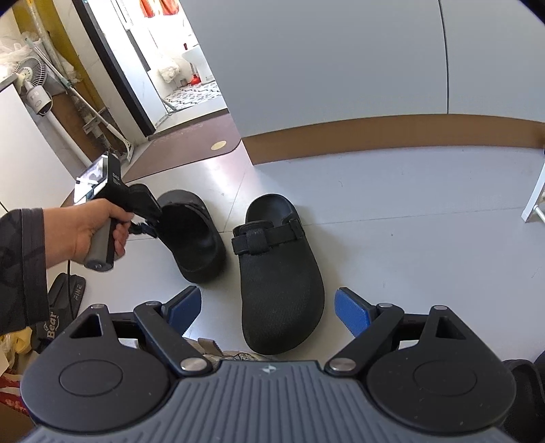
Operator: Compute the depth of the pale grey floor at x=408, y=245 in camera coordinates.
Robot: 377 mm
Operator: Camera distance of point x=211, y=310?
Robot: 414 mm
Operator: Estimate, in the real 3D scene, the distance from the dark slipper at x=64, y=300 to the pale grey floor at x=408, y=245.
Robot: 828 mm
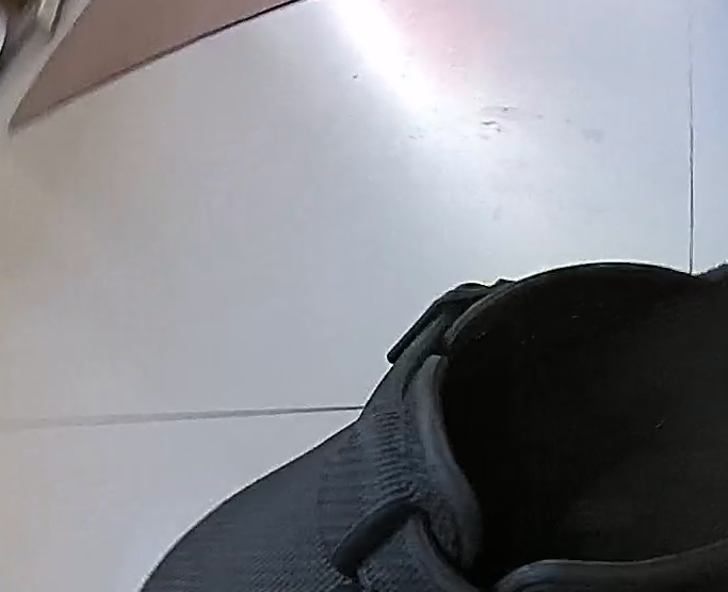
Operator: Compute the depth of point x=364, y=388 in camera coordinates.
Robot: 303 mm
Operator: Camera distance of point x=537, y=64?
Robot: 363 mm
Operator: Estimate, in the real 3D scene, the distance from point x=633, y=100 to point x=508, y=261.
Robot: 93 mm
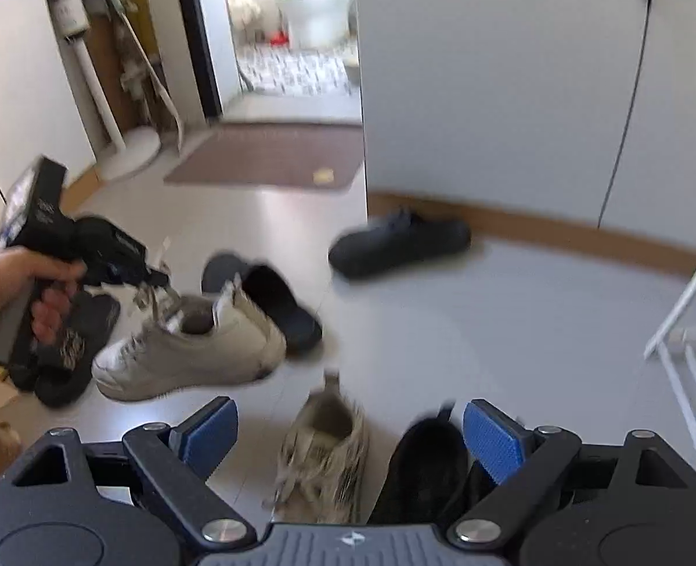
Operator: Compute the depth of the beige sneaker at x=327, y=456 in camera coordinates.
Robot: 495 mm
Operator: Camera distance of the black shoe at x=426, y=468?
Robot: 500 mm
Operator: Estimate, in the real 3D scene, the distance from point x=663, y=313 to the beige sneaker at x=327, y=456.
Robot: 749 mm
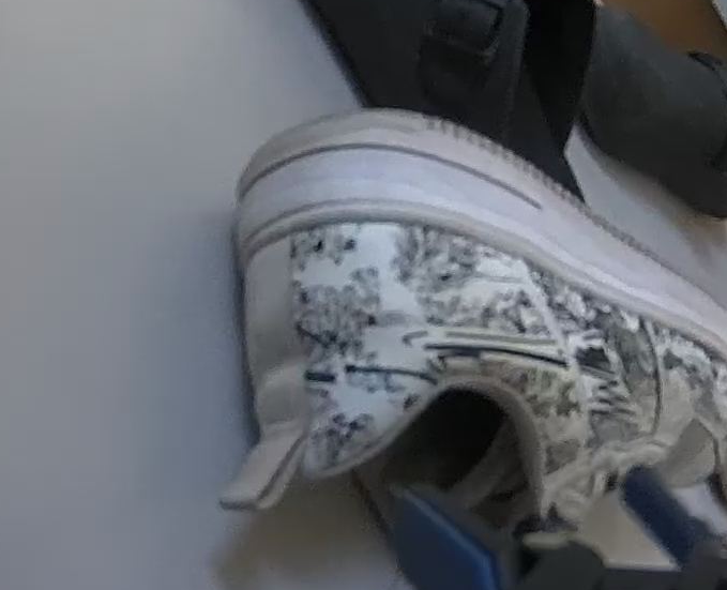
Operator: Compute the depth of point x=270, y=425 in camera coordinates.
Robot: 225 mm
Operator: Camera distance of point x=392, y=302?
Robot: 220 mm
Operator: Estimate, in the real 3D scene, the distance from point x=392, y=302 to point x=229, y=223.
Robot: 97 mm
